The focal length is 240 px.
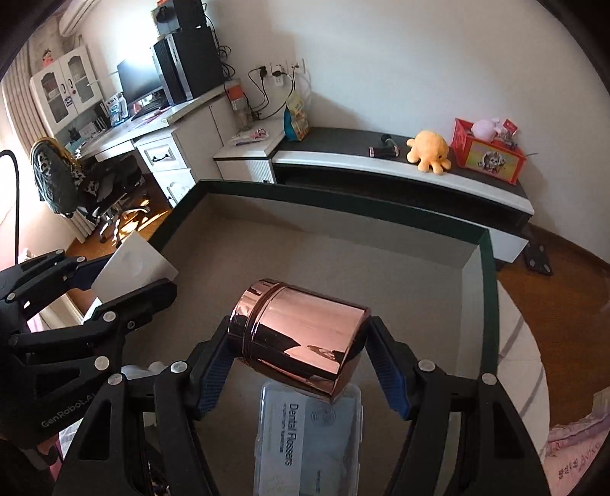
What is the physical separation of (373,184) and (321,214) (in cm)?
74.7

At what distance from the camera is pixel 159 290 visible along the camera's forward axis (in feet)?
0.37

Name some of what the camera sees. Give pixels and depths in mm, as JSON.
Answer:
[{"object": "dental flosser pack", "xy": [309, 439], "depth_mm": 103}]

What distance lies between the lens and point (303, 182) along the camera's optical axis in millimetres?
973

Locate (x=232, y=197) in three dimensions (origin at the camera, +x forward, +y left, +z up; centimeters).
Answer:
(22.7, 7.0, 6.6)

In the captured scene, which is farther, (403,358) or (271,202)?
(271,202)

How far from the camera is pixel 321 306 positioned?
0.302 feet

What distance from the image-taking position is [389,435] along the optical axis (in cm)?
12.0

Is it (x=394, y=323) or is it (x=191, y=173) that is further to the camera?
(x=191, y=173)

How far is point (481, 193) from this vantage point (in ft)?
2.23

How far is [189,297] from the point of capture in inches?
8.08

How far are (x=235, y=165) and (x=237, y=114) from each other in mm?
321

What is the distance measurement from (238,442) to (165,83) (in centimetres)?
123.4

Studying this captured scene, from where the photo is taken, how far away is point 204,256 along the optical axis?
23.2 centimetres

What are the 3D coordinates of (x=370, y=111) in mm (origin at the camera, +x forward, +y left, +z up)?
(922, -335, 714)

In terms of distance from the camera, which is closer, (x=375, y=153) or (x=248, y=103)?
(x=375, y=153)

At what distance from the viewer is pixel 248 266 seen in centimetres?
21.9

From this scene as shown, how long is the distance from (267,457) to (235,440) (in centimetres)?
4.3
